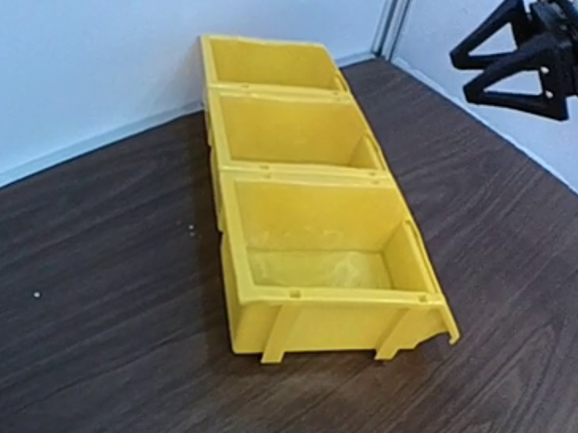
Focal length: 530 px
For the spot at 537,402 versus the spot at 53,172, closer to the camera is the spot at 537,402.
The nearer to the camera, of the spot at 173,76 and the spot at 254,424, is the spot at 254,424.
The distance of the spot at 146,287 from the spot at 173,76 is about 273 mm.
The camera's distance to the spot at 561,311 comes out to 480 mm.
